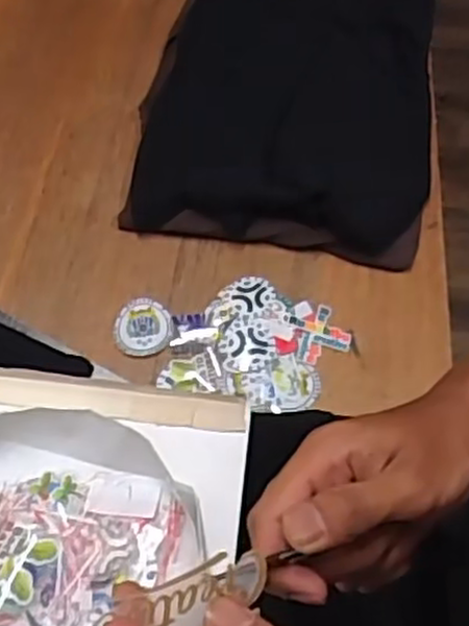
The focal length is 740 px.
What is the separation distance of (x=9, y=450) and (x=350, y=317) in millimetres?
386

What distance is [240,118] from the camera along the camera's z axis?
36.45 inches

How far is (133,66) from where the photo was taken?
0.94 metres

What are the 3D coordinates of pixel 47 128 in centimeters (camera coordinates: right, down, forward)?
(-23.3, -23.1, 90.9)

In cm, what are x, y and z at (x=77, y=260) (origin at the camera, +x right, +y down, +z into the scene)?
(-17.3, -6.2, 82.8)

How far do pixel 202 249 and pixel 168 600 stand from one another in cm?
56.3

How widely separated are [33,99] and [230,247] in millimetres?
333

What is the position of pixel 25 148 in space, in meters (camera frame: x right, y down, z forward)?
(-0.256, -0.204, 0.899)

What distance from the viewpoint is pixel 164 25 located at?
979mm

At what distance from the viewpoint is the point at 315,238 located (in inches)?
32.51

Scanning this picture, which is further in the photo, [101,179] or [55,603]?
[101,179]

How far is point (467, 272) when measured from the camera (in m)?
1.73

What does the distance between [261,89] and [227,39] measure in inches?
3.85

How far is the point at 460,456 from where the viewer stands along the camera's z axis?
358 millimetres

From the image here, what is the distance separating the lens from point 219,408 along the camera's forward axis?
1.923 feet

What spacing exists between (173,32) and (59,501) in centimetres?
67.1

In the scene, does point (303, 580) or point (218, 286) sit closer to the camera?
point (303, 580)

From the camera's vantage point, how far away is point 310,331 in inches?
31.16

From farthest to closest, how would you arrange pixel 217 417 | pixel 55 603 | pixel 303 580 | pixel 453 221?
pixel 453 221 > pixel 217 417 > pixel 55 603 > pixel 303 580

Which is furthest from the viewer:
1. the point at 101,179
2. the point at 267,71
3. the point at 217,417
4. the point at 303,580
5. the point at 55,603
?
the point at 267,71

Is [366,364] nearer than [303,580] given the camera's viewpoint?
No

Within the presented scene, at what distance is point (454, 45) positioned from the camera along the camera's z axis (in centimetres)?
199.8

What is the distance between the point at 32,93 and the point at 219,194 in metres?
0.30
